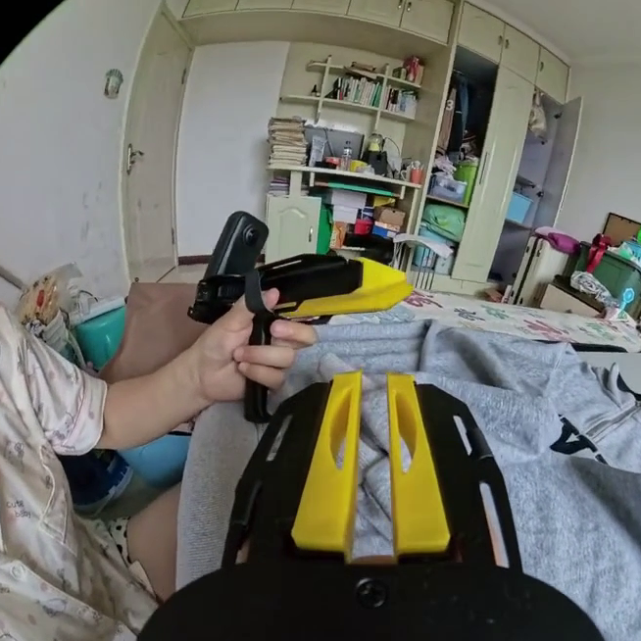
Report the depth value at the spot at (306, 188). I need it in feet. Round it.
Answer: 11 ft
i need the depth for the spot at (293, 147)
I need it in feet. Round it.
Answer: 9 ft
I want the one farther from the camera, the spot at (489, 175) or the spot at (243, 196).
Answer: The spot at (243, 196)
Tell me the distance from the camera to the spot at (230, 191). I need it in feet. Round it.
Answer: 12 ft
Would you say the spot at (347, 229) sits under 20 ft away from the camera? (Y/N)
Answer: Y
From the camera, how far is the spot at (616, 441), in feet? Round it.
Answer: 1 ft
